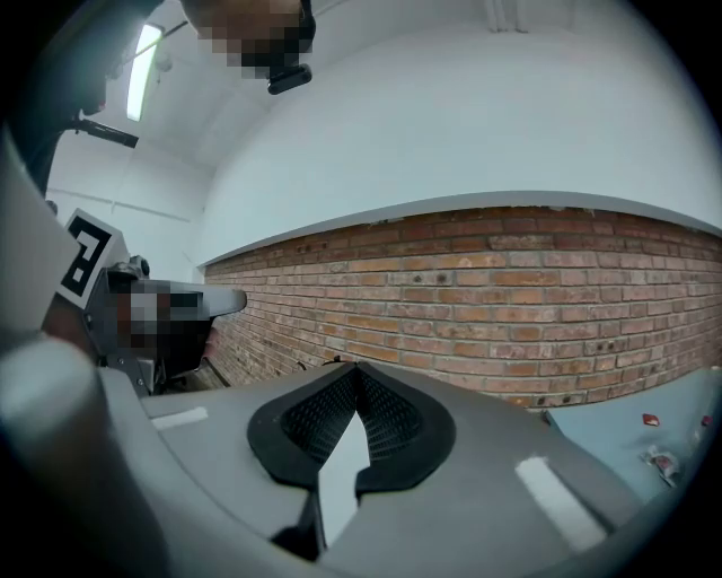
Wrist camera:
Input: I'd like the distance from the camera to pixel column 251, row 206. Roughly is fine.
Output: 101cm
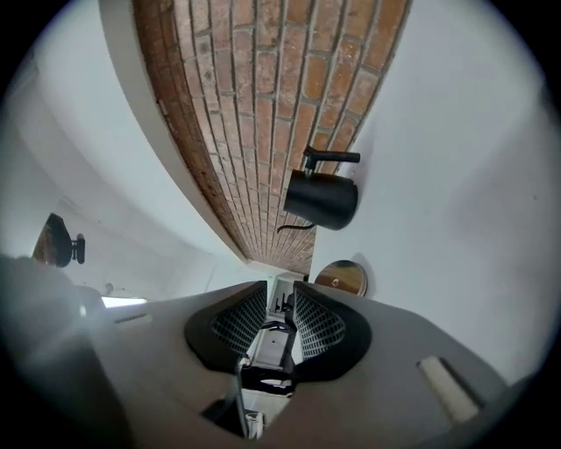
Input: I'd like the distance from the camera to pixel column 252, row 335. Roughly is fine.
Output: 9cm
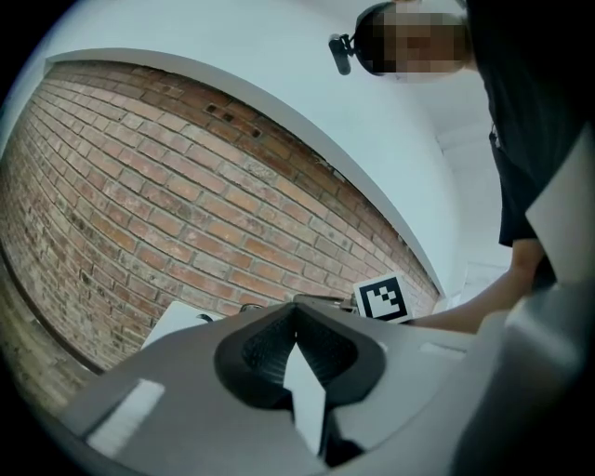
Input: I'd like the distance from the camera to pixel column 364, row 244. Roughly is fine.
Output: 64cm
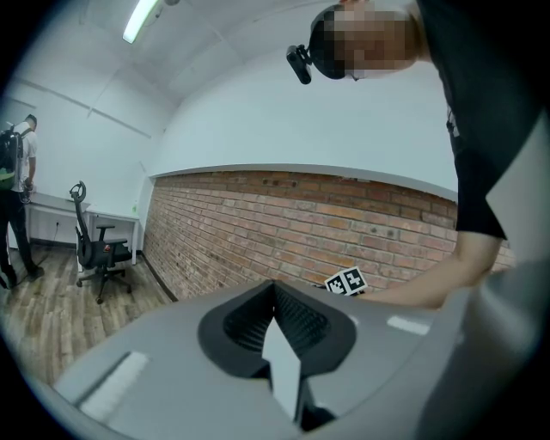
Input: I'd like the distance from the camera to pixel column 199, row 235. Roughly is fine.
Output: 98cm
